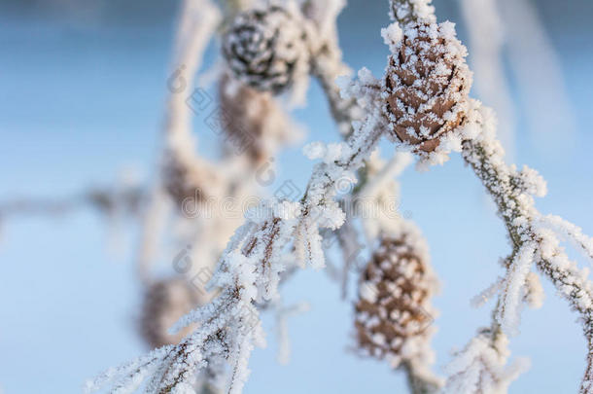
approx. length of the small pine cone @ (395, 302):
3.1cm.
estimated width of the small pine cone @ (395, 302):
1.7cm.
